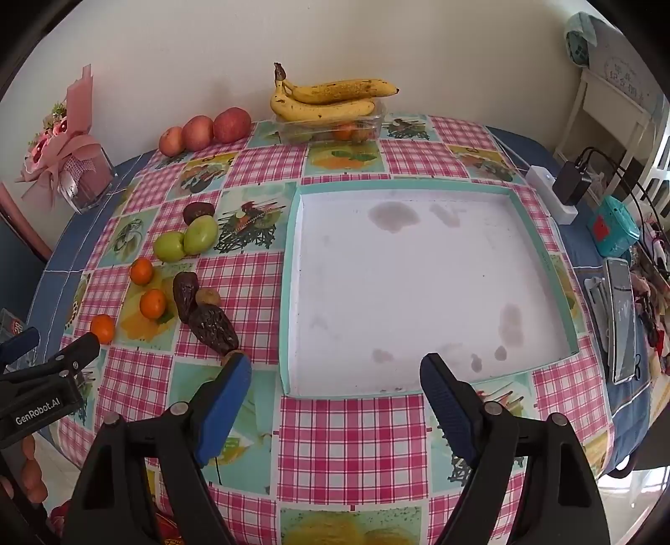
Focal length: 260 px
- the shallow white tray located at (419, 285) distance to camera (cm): 24.9
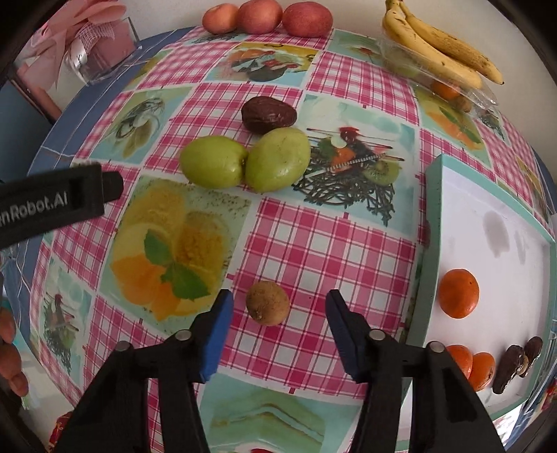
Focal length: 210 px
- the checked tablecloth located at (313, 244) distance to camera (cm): 14.5
